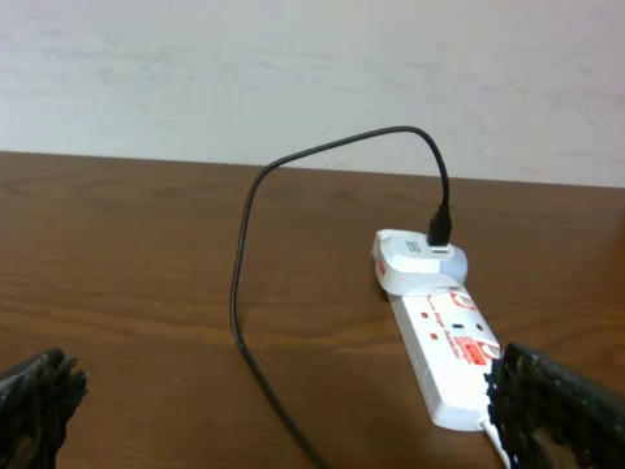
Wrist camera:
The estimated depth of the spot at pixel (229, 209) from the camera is 487mm.
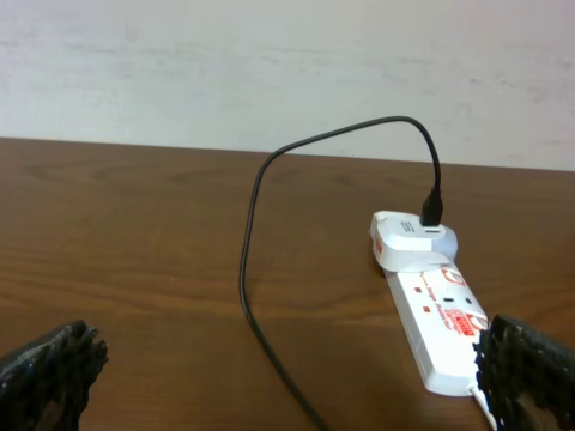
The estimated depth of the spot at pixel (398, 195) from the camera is 510mm.
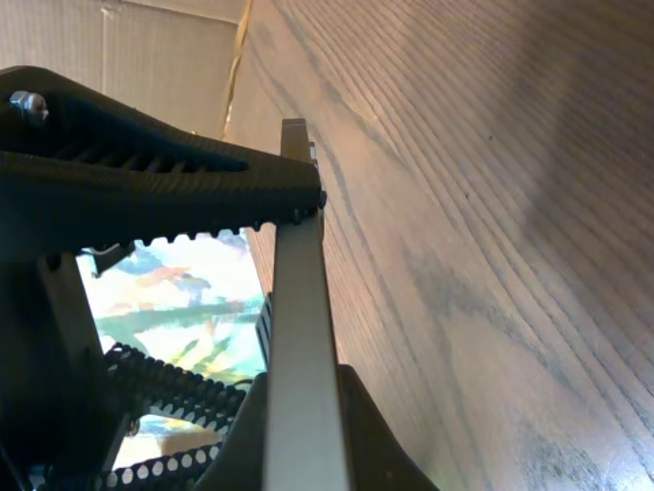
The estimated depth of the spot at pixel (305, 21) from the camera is 409mm.
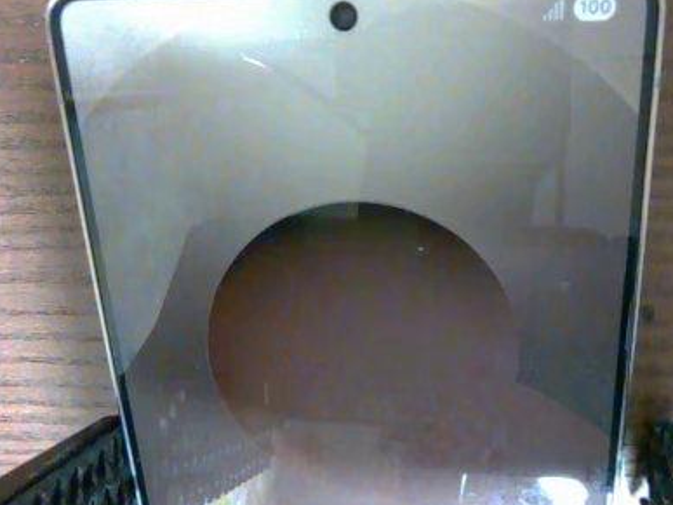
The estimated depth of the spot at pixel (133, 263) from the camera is 85mm.
